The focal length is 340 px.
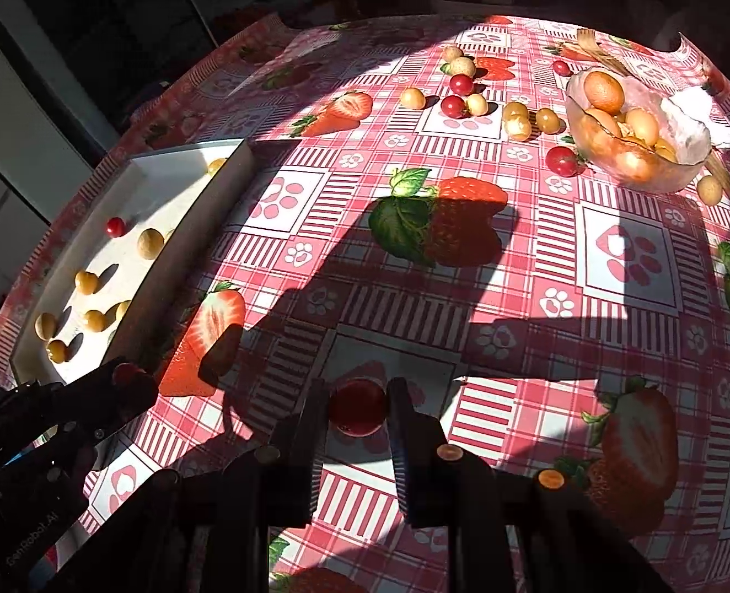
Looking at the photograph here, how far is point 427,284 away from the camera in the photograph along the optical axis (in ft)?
0.61

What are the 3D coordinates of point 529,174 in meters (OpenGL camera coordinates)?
(0.116, 0.086, -0.208)

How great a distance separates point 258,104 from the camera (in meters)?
0.37

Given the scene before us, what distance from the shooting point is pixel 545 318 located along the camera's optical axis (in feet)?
0.52

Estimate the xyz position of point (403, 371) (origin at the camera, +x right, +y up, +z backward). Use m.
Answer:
(0.019, -0.037, -0.163)

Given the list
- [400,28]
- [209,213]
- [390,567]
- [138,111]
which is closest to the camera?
[390,567]

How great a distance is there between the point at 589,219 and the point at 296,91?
35.8 cm

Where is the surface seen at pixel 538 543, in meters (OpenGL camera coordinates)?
(0.038, -0.053, -0.051)

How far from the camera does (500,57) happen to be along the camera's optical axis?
12.41 inches

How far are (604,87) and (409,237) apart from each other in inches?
7.99

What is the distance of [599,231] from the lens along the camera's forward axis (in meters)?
0.17

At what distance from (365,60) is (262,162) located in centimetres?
22.2

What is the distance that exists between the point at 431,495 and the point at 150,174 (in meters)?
0.44

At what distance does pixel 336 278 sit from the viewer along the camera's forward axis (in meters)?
0.20

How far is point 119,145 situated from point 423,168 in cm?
39.8

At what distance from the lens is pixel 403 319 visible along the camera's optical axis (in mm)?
177

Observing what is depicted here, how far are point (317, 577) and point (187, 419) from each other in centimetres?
11.8

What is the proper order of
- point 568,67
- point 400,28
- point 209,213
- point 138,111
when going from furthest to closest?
point 138,111 > point 400,28 > point 568,67 > point 209,213

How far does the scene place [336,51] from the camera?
16.36 inches

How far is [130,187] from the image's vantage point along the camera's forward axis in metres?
0.34

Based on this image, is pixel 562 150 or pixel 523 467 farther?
pixel 562 150

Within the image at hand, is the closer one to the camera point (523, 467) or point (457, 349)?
point (523, 467)

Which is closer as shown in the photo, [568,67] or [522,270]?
[522,270]
